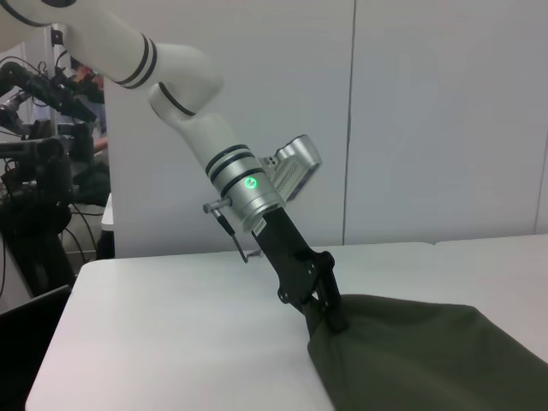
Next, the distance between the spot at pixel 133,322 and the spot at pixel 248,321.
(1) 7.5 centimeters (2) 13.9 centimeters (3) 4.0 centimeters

2

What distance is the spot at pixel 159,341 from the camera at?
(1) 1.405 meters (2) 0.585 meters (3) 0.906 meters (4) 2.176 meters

2

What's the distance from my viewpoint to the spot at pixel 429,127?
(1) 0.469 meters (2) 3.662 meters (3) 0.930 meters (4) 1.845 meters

3

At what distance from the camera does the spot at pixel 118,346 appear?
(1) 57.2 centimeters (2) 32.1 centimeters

1

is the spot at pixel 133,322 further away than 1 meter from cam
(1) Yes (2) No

2

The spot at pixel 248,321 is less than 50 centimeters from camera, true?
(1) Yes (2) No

2

